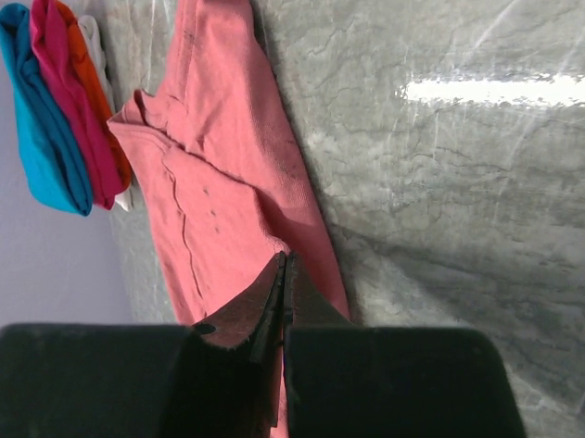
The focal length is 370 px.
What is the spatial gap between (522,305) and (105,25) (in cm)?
43.9

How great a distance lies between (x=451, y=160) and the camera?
111mm

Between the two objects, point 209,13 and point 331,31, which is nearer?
point 331,31

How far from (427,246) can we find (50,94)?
1.305 ft

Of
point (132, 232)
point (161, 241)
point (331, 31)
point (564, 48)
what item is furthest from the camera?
point (132, 232)

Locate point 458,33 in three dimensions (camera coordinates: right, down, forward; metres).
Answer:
(0.047, -0.052, 0.100)

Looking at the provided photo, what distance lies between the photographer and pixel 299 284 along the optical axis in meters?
0.107

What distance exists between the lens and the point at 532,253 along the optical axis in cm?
9.9

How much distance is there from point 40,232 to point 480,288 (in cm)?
74.0

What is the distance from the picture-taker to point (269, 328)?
0.258ft

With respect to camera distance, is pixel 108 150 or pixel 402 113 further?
pixel 108 150

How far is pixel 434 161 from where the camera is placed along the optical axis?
0.116 meters

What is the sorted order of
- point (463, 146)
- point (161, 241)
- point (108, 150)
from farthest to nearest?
point (108, 150) → point (161, 241) → point (463, 146)

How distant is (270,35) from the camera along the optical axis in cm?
16.6

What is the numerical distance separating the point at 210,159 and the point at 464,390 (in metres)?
0.217

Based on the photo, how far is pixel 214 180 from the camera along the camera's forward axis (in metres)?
0.229

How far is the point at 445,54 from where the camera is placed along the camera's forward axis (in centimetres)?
10.4

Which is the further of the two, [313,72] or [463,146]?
[313,72]

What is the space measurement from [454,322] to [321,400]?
11.2 centimetres

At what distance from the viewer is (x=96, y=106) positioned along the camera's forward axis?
1.290ft

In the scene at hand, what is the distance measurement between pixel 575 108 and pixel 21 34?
0.441 m

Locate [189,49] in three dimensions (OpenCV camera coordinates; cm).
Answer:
(-5.5, -9.1, 19.5)

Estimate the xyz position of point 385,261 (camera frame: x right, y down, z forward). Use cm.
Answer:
(3.7, 1.7, 14.4)
